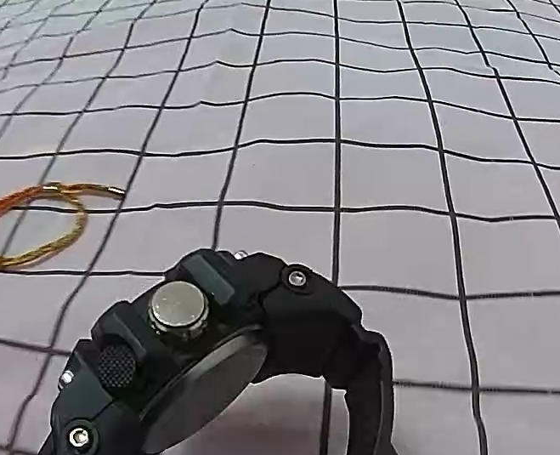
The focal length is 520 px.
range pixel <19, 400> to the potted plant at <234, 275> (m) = Not in the image
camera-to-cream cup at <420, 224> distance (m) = Cream cup not found
